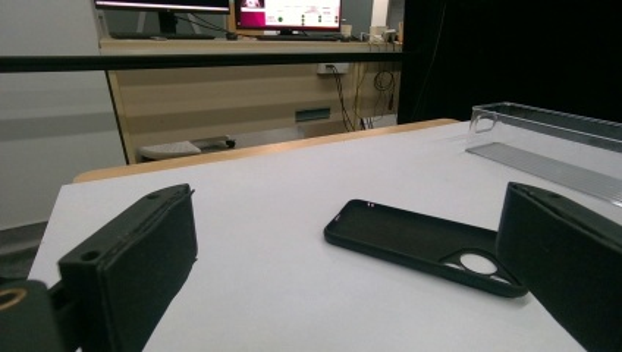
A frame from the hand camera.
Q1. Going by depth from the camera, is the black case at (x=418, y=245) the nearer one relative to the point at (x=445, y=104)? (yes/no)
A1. yes

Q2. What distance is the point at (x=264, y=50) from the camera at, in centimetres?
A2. 142.3 centimetres

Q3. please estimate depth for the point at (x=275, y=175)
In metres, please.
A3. 0.422 metres

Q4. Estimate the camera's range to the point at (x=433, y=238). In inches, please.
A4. 11.7 inches

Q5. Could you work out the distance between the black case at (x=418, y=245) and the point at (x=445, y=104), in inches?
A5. 53.3 inches

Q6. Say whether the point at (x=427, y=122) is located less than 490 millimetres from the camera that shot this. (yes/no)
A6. no

